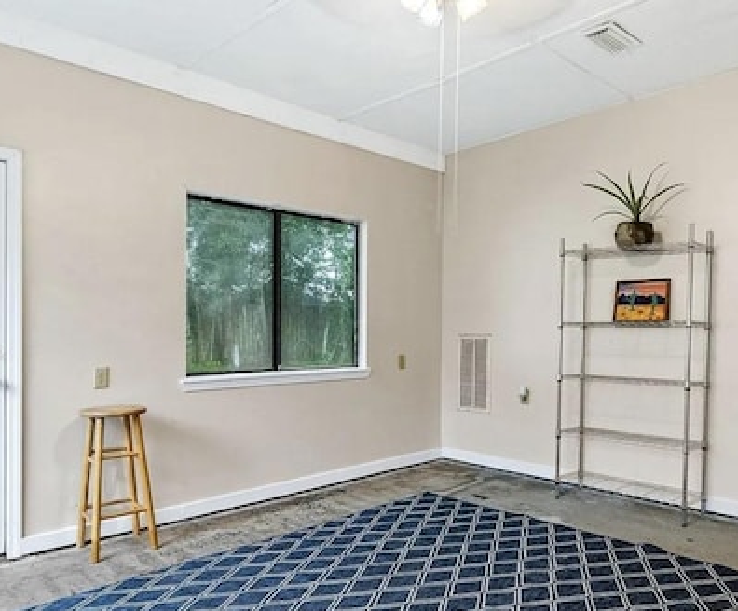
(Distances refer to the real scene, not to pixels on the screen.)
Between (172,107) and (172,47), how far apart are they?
365mm

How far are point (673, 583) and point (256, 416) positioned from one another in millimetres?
2511

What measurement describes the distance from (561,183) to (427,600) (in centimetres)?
347

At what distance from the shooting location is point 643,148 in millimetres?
4746

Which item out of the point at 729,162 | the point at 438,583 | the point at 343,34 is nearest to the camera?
the point at 438,583

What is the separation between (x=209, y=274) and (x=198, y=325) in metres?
0.35

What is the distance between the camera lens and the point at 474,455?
5.55m

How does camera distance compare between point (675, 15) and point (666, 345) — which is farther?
point (666, 345)

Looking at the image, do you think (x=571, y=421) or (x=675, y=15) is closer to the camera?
(x=675, y=15)

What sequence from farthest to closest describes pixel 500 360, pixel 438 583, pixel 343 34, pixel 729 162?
pixel 500 360 → pixel 729 162 → pixel 343 34 → pixel 438 583

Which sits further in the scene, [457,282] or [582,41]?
[457,282]

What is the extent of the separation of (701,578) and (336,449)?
243 cm

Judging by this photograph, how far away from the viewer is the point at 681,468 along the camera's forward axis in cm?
452

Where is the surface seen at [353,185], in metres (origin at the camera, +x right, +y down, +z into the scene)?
(-0.15, -0.94, 4.96)

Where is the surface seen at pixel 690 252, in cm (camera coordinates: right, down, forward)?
(209, -34, 448)

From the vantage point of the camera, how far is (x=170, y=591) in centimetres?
271

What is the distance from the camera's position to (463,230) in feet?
18.7

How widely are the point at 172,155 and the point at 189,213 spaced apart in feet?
1.22

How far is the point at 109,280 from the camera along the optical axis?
3413 mm

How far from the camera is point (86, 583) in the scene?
108 inches

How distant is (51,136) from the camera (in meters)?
3.19

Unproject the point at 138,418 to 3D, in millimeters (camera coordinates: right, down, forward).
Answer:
(-1290, 630, 3310)

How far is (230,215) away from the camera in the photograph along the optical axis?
4.19 m
